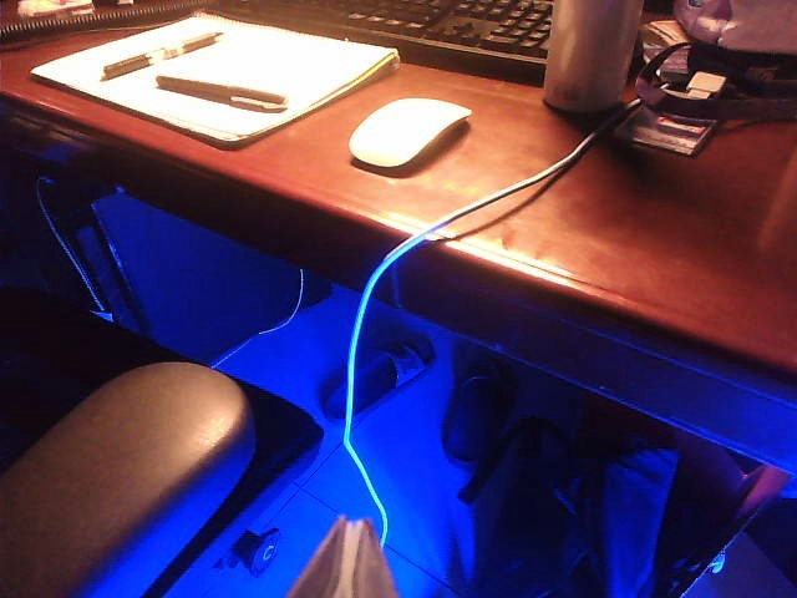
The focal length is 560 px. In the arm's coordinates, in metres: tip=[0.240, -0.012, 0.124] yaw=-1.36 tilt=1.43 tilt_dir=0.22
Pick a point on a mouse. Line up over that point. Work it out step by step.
Mouse: pixel (409, 131)
Going straight down, the gripper lands: below the image
Offset right in the image ≈ 0.000 m
Offset up in the image ≈ 0.355 m
Image right, in the arm's axes = (cos(yaw), sin(yaw)) = (cos(-1.36), sin(-1.36)) = (0.209, -0.978)
Image up, in the arm's axes = (-sin(yaw), cos(yaw)) = (0.978, 0.209)
Move = offset right * image right + offset up * image up = 0.000 * (0.209, -0.978) + 0.355 * (0.978, 0.209) = (0.347, 0.074) m
Goal = tip + move = (0.240, -0.012) + (0.347, 0.074) = (0.587, 0.062) m
Distance to move = sqrt(0.347^2 + 0.074^2) = 0.355 m
Lined up to begin with (within 0.02 m)? 0.355 >= 0.02, so no
